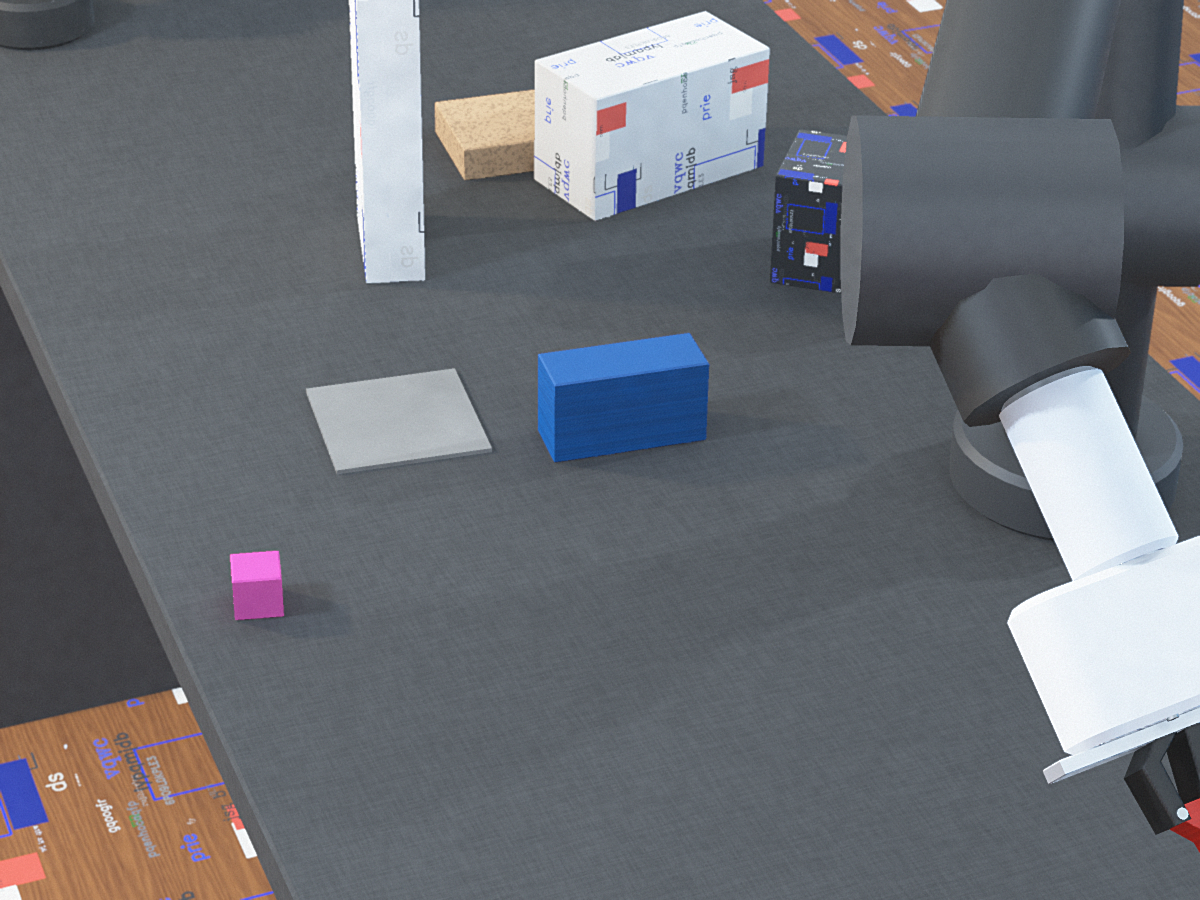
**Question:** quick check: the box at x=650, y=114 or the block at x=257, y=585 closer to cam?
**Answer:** block

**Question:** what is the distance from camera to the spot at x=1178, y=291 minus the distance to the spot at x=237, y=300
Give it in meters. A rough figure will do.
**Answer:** 1.5

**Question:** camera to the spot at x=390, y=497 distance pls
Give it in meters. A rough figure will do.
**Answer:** 1.5

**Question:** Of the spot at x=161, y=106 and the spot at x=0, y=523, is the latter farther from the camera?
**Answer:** Yes

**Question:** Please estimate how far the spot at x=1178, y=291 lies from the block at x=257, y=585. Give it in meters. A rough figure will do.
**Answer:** 2.0

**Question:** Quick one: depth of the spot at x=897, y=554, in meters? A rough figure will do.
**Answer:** 1.4

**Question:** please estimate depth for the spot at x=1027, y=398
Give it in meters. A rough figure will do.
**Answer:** 1.1

